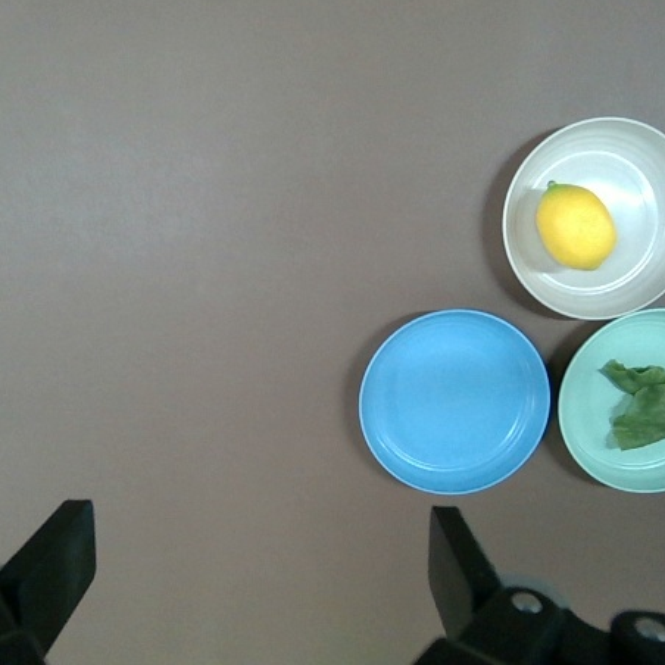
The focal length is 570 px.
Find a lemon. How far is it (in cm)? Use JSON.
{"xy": [574, 227], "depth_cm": 52.3}
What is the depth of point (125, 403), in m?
0.616
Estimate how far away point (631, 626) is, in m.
0.098
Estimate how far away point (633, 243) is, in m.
0.575
